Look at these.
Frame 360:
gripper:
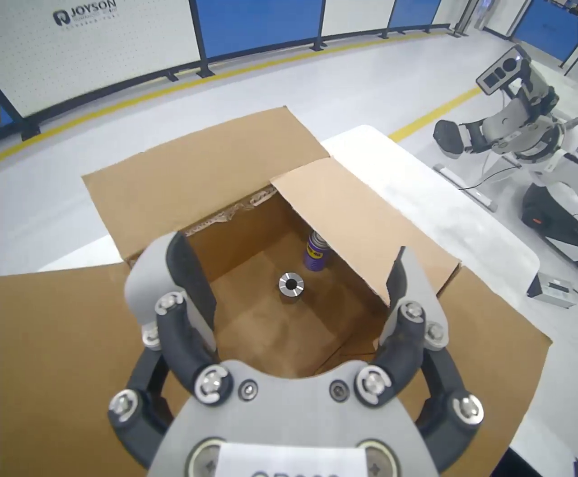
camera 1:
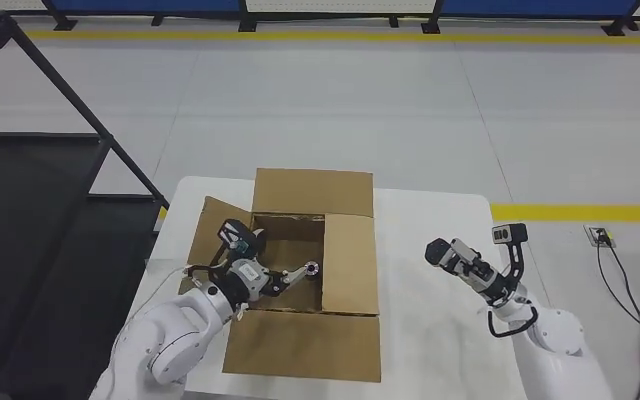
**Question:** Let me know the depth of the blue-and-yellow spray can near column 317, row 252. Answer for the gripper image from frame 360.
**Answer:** 0.33 metres.

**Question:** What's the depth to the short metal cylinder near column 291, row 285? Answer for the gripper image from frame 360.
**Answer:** 0.34 metres.

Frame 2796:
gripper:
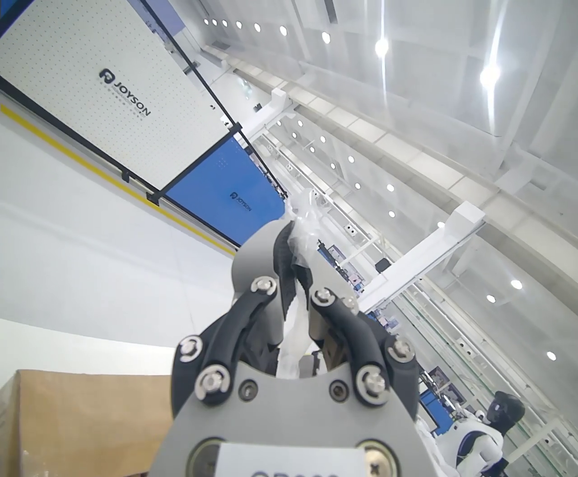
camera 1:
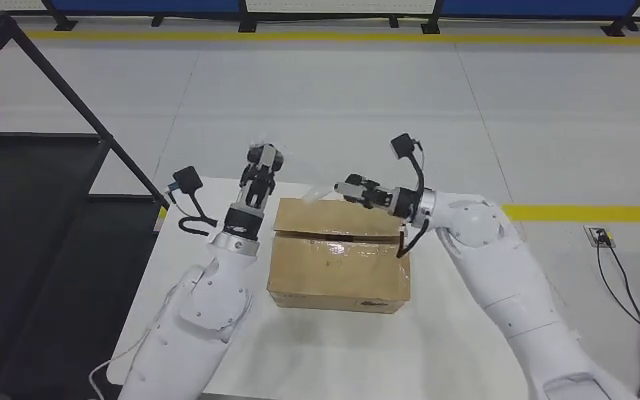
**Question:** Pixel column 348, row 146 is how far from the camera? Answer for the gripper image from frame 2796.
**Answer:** 6.74 metres.

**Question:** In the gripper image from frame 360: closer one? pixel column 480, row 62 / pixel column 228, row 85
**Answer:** Pixel column 228, row 85.

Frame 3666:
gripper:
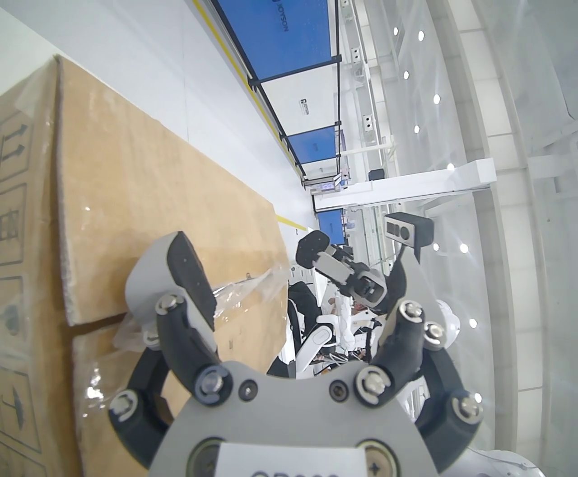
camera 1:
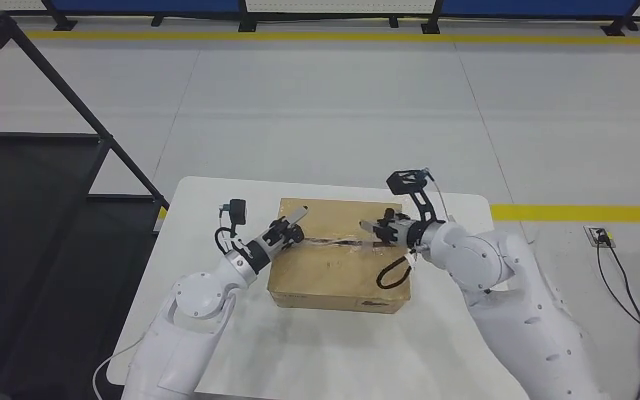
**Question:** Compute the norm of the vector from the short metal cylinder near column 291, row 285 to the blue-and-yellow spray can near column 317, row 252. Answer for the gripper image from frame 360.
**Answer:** 0.07 metres.

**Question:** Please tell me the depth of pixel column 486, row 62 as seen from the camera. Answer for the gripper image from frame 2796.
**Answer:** 3.36 metres.

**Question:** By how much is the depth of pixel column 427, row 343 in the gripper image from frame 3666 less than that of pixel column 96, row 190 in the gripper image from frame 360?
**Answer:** 0.16 metres.

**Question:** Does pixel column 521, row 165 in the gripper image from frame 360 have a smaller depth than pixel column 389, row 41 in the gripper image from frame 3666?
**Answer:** Yes.

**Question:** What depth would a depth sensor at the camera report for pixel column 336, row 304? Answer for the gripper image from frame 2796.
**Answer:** 0.08 metres.

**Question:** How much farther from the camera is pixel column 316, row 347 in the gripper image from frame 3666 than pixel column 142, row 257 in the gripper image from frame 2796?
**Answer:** 0.35 metres.

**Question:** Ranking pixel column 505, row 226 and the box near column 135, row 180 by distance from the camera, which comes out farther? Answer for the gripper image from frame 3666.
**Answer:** Pixel column 505, row 226.

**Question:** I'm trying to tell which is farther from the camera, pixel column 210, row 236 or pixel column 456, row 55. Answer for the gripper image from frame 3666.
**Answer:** Pixel column 456, row 55.

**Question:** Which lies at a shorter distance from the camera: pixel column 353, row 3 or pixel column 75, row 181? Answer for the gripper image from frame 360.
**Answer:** Pixel column 75, row 181.

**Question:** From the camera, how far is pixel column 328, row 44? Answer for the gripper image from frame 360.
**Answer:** 2.59 metres.

